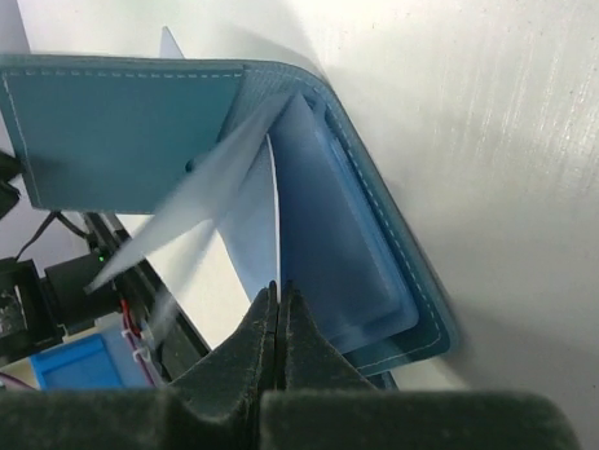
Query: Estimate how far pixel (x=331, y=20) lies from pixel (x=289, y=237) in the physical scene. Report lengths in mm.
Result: 68 mm
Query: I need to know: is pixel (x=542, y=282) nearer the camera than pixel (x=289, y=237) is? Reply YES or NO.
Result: YES
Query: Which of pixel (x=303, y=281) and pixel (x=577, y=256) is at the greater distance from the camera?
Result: pixel (x=303, y=281)
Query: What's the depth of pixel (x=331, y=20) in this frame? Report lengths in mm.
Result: 130 mm
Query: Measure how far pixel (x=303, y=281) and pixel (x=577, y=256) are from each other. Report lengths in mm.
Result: 88 mm
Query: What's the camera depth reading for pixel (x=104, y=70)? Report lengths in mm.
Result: 141 mm
